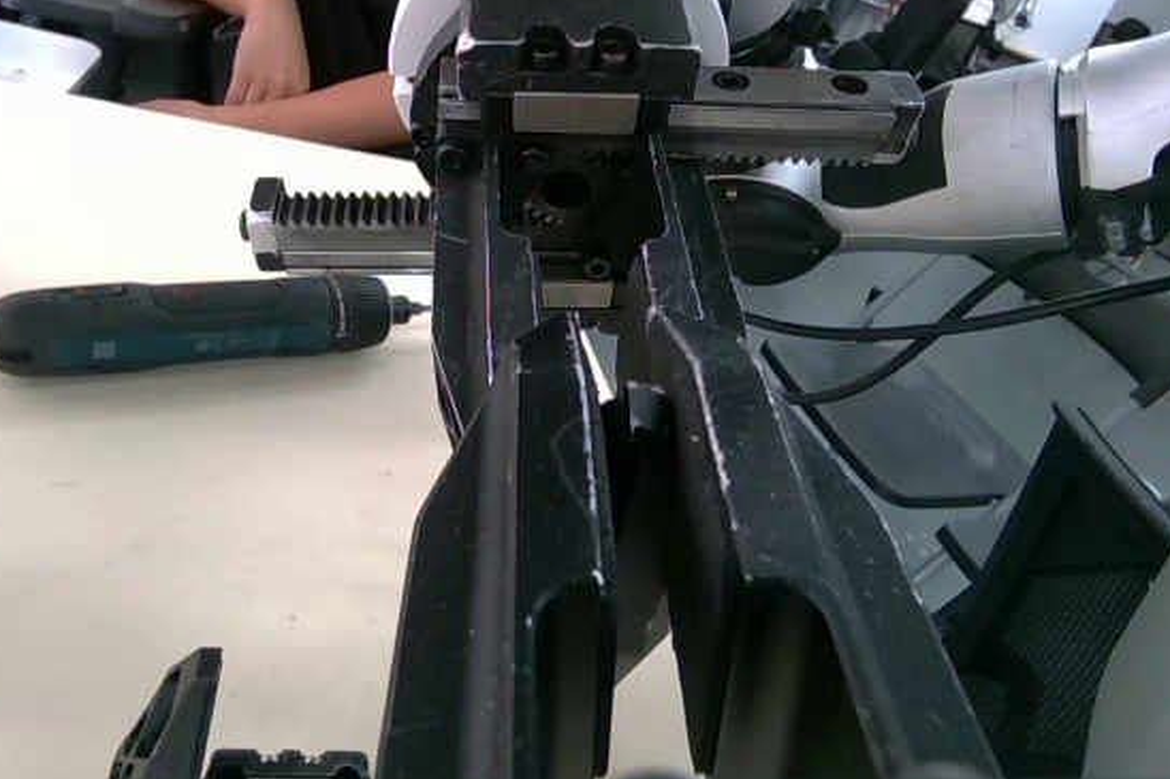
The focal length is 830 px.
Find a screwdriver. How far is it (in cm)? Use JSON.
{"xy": [188, 323], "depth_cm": 36.6}
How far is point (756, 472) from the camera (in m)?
0.06
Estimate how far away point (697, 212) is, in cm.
11.8
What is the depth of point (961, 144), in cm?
29.0
